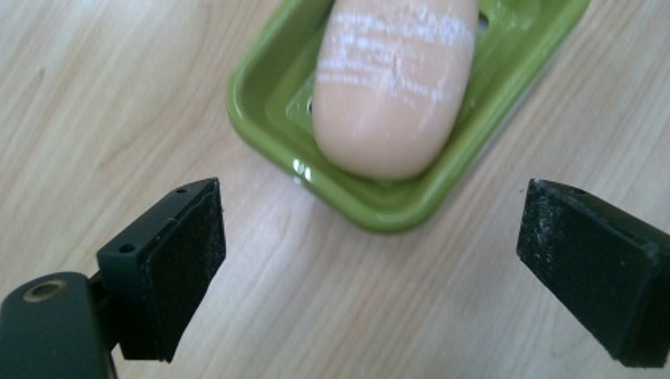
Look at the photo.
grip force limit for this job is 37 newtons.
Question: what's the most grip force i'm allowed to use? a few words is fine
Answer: 37 newtons

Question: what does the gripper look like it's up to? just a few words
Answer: reaching toward the soap and its dish

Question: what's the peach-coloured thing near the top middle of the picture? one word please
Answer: soap

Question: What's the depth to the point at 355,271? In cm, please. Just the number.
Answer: 15.9

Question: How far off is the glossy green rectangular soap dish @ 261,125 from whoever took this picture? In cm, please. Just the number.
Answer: 13.3

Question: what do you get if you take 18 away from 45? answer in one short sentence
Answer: 45 minus 18 is 27.

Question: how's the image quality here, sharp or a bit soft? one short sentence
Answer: it's a bit soft and grainy, but the main objects are still easy to make out.

